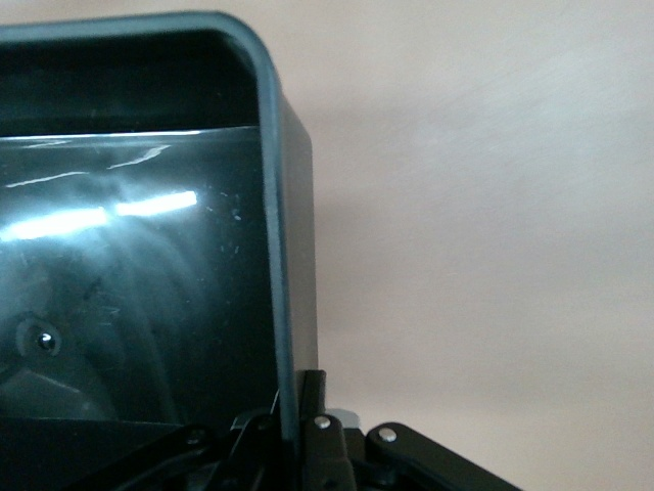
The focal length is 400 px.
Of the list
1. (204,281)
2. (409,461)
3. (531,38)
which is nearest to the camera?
(409,461)

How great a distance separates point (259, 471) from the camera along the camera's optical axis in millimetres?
90

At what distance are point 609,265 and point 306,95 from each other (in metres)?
0.294

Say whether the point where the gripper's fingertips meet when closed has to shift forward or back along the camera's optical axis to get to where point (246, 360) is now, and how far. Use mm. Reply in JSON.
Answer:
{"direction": "forward", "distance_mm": 93}

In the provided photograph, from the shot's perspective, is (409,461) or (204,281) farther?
(204,281)

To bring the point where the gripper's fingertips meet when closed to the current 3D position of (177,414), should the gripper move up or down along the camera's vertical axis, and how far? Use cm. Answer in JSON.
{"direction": "down", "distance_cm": 5.6}

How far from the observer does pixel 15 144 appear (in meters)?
0.239

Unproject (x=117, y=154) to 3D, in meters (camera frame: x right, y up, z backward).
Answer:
(-0.127, 0.055, -0.234)

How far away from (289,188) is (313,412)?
7.2cm

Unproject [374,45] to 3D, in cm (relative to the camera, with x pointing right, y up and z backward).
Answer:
(3.7, 16.5, -32.2)

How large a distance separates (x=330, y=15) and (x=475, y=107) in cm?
14.1

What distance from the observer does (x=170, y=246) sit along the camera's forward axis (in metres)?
0.245

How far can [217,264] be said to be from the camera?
0.245 metres

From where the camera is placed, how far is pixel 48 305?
26.3 centimetres

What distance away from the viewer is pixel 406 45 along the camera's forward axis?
32.0 cm

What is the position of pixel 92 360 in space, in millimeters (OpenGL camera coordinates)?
(-162, -78, -268)

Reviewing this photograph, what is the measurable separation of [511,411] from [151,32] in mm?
398

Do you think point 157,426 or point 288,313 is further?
point 157,426

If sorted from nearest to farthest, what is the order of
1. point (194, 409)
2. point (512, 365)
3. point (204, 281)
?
point (204, 281), point (194, 409), point (512, 365)

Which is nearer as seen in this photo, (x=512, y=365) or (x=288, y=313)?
(x=288, y=313)

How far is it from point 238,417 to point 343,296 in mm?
140

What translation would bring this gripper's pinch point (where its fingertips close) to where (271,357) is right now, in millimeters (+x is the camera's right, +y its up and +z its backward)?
(-27, -11, -91)

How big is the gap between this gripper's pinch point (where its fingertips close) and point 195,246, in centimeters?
12.3

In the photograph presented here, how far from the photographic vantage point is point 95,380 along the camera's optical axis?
0.889 ft

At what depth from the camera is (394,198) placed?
0.341 meters

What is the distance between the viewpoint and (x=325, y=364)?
1.229 ft

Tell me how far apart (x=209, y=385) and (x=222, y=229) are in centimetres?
10.6
